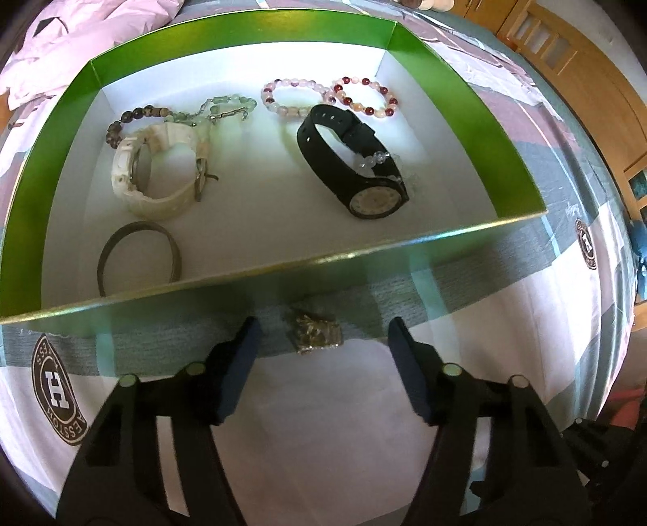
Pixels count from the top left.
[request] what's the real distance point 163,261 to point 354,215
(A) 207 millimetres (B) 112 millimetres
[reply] B
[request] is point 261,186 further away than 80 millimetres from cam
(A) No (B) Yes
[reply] B
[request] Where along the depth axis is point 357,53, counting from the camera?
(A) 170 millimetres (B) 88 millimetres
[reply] A
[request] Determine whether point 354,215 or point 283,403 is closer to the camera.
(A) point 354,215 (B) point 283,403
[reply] B
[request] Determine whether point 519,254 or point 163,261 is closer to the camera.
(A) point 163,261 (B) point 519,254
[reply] A
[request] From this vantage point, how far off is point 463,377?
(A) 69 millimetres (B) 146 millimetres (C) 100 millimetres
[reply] A
